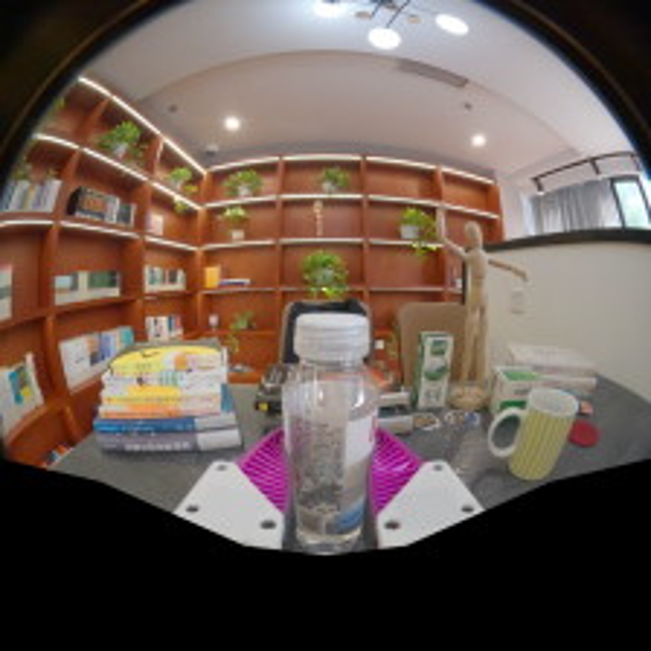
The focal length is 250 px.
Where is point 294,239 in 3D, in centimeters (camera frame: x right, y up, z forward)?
(-29.5, 77.6, 223.9)

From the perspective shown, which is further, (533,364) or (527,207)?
(527,207)

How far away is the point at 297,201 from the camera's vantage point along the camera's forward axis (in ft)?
7.547

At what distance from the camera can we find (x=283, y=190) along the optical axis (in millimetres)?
2291

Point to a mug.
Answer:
(539, 431)

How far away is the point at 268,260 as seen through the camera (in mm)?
2429

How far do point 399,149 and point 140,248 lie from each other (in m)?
2.563

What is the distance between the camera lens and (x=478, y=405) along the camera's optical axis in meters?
0.379

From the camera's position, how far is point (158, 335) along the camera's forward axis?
192.1 cm

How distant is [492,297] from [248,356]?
2296 millimetres

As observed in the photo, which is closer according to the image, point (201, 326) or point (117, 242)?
point (117, 242)

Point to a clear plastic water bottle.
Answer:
(329, 431)

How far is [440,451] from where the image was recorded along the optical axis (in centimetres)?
28.2

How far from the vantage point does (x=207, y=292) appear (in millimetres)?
2386

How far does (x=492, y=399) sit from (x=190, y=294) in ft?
8.782

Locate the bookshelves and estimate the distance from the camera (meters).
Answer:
[292, 233], 2.356 meters

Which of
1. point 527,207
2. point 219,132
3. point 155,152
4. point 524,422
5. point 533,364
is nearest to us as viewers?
point 524,422

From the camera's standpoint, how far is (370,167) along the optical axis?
2.245 metres

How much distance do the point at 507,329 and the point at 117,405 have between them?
50.47 inches

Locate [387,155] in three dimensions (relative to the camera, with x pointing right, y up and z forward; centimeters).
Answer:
(63.5, 176.0, 216.6)
